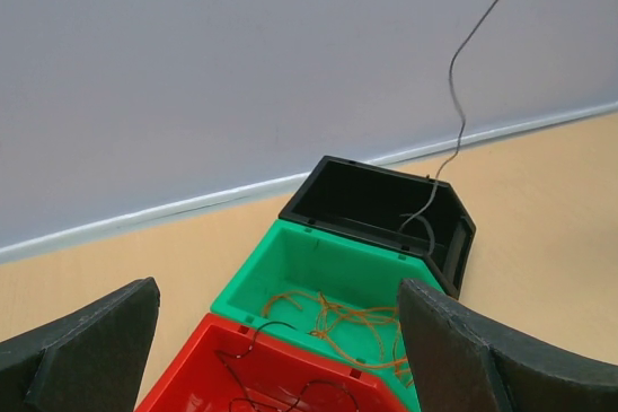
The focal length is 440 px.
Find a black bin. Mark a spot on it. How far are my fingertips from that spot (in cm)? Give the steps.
Where the fingertips would meet: at (276, 287), depth ~ 14.9 cm
Black bin: at (350, 199), depth ~ 49.5 cm
Forward = object depth - fingertip depth = 49.5 - 14.9 = 34.6 cm
Right of the fingertips ~ 6.9 cm
Down from the fingertips ~ -6.1 cm
Total distance = sqrt(forward**2 + right**2 + down**2) = sqrt(34.6**2 + 6.9**2 + (-6.1)**2) = 35.8 cm
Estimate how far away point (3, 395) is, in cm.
7.2
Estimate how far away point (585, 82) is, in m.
0.705
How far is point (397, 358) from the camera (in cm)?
38.8
